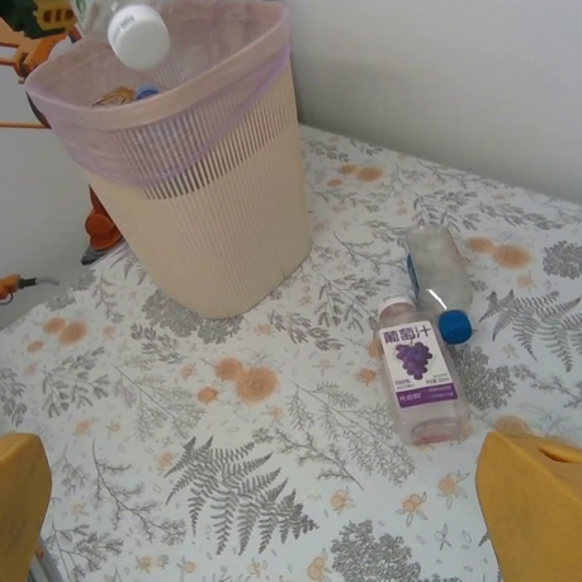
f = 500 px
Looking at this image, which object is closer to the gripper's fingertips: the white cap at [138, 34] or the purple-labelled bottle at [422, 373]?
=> white cap
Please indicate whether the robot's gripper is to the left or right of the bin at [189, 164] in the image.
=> right
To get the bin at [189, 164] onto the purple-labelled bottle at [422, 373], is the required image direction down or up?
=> down
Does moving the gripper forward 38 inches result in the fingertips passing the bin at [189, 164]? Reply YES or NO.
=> YES
